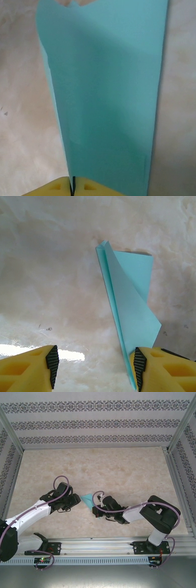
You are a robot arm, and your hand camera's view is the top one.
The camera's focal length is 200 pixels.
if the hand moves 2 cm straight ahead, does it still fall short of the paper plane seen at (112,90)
Yes.
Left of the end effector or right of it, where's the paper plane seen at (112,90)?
right
